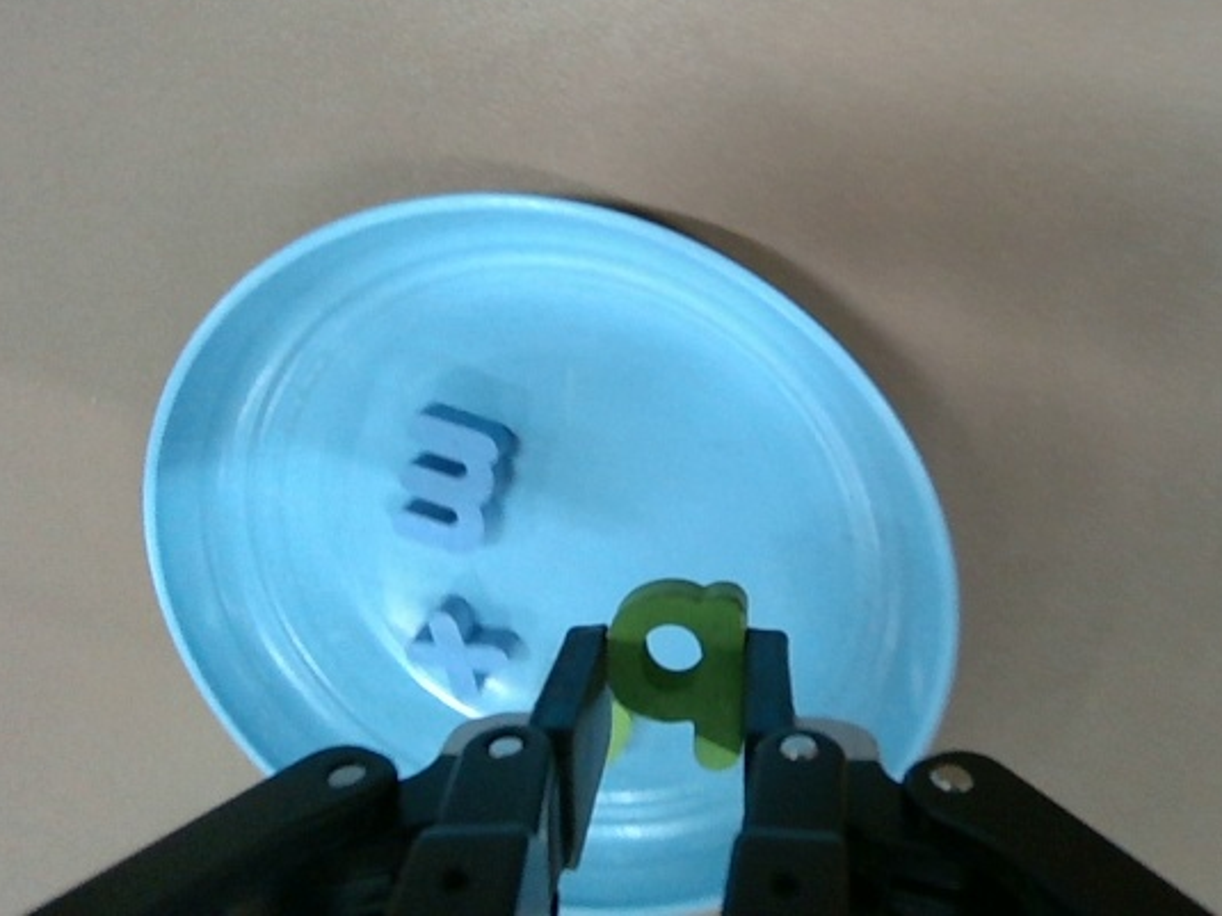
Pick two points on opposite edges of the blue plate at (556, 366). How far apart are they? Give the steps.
Actual size ≈ 18.5 cm
Edges: (147, 485), (928, 481)
Apparent size = √((928 - 147)² + (485 - 481)²) = 781 px
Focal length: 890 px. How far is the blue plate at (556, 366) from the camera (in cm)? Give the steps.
Distance from the camera = focal length · actual size / apparent size = 890 · 18.5 / 781 = 21.1 cm
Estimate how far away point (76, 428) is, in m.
0.243
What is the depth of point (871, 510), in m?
0.213
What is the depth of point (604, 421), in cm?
21.8
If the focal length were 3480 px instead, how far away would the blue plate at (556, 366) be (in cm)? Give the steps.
Distance from the camera = focal length · actual size / apparent size = 3480 · 18.5 / 781 = 82.4 cm
